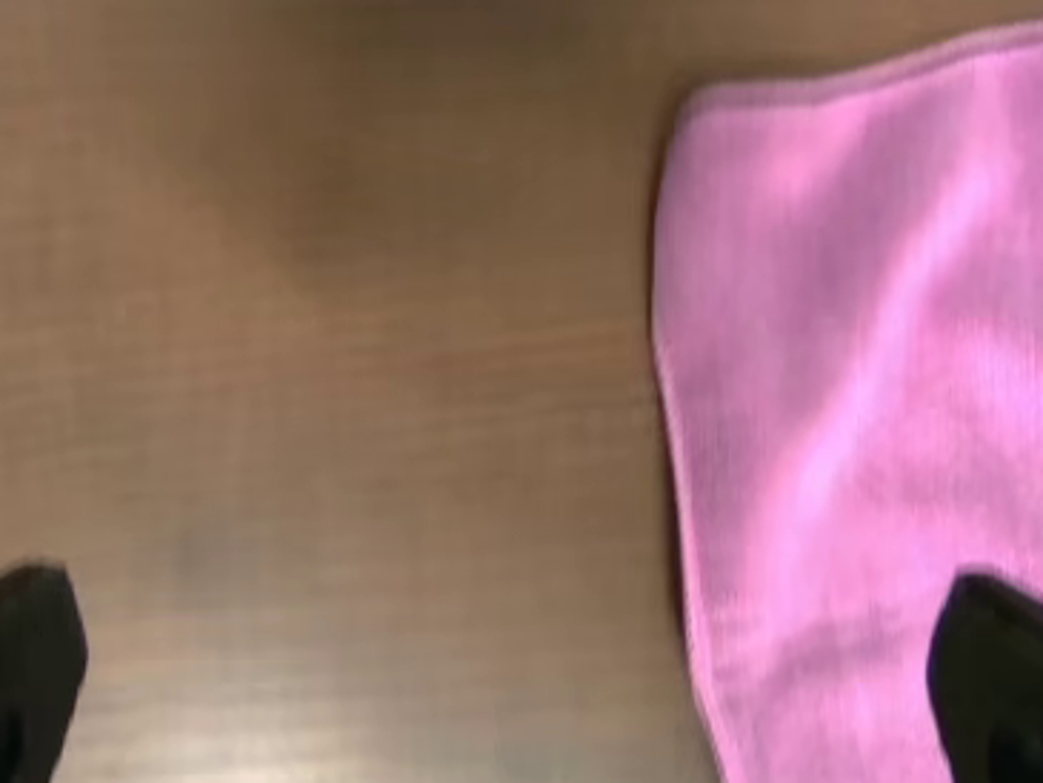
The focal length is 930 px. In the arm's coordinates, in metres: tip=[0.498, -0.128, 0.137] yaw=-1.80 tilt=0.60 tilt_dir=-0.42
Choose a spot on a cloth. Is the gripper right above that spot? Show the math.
Cloth: at (1035, 241)
Spot straight below the gripper: (418, 491)
Offset right in the picture ≈ 0.170 m
Offset up in the picture ≈ 0.069 m
Picture right, in the arm's axes = (cos(yaw), sin(yaw)) = (cos(-1.80), sin(-1.80)) = (-0.227, -0.974)
Picture up, in the arm's axes = (-sin(yaw), cos(yaw)) = (0.974, -0.227)
Move = offset right × picture right + offset up × picture up = 0.170 × (-0.227, -0.974) + 0.069 × (0.974, -0.227) = (0.029, -0.181) m
New position = tip + move = (0.498, -0.128) + (0.029, -0.181) = (0.527, -0.309) m
Distance to move = √(0.029² + (-0.181)²) = 0.183 m
Lined up (within 0.02 m)? 0.183 ≥ 0.02, so no
